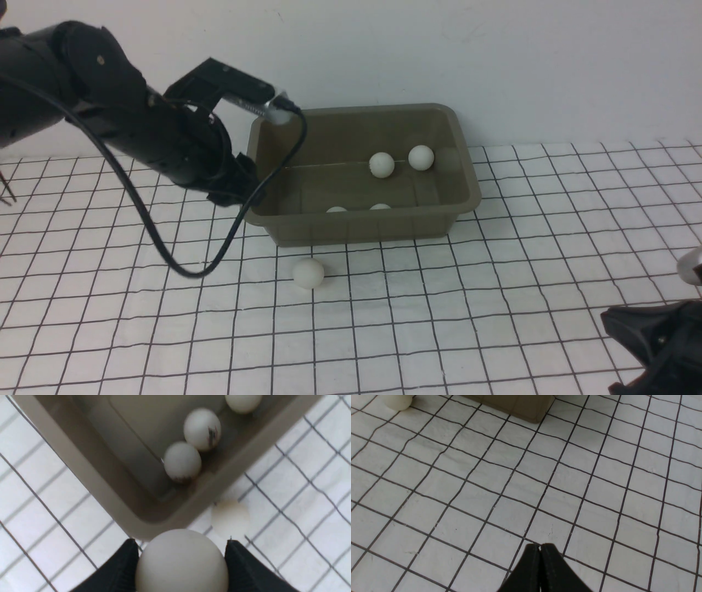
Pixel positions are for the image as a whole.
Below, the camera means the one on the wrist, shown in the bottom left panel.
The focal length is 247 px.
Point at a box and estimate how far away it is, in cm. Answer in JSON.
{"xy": [146, 442], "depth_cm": 27.6}
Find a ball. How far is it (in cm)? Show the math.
Pixel: (182, 565)
Edge pixels: (138, 560), (224, 560)
Apparent size = 224 − 138 = 86 px
True size ≈ 3.6 cm
Depth = focal length × true size ÷ apparent size = 247 × 3.6 ÷ 86 = 10.3 cm
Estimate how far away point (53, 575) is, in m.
0.26
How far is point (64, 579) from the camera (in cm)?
26.3
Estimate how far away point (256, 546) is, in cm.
27.0
